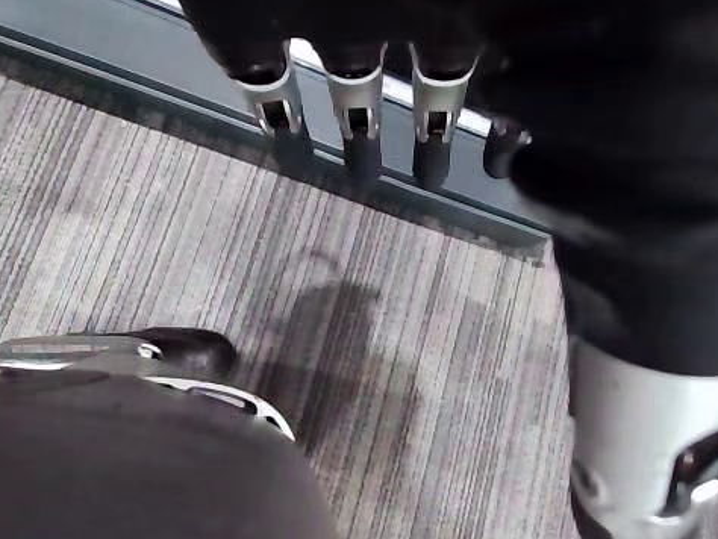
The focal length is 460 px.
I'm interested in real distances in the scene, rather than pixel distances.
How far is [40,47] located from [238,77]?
1.477ft

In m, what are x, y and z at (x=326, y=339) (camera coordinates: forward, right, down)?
(0.574, -0.038, 0.087)

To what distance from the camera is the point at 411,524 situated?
0.550 meters

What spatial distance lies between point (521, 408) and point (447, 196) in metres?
0.303

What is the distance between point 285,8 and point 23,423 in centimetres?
17.9

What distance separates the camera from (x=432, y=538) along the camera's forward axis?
0.550 m

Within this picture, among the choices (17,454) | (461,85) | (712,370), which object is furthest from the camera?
(17,454)

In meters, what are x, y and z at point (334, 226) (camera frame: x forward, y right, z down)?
(0.597, -0.029, -0.055)

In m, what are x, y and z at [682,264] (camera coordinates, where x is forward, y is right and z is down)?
(0.057, 0.044, -0.001)

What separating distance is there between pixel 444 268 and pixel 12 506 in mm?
508

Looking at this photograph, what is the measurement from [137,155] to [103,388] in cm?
43.7

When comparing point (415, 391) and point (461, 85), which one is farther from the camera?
point (415, 391)

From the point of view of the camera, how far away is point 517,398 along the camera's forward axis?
581 millimetres

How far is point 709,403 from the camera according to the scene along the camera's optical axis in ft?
0.229

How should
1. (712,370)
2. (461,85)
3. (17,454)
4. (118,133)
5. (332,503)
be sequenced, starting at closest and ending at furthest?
1. (712,370)
2. (461,85)
3. (17,454)
4. (332,503)
5. (118,133)

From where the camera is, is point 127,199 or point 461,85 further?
point 127,199

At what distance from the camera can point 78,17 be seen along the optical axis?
1.535ft

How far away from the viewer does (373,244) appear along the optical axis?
1.962 feet

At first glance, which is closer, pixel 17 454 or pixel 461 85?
pixel 461 85

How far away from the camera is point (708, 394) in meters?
0.069

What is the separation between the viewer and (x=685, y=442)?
0.075 meters

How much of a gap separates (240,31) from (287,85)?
0.146 feet

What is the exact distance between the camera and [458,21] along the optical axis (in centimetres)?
6.6
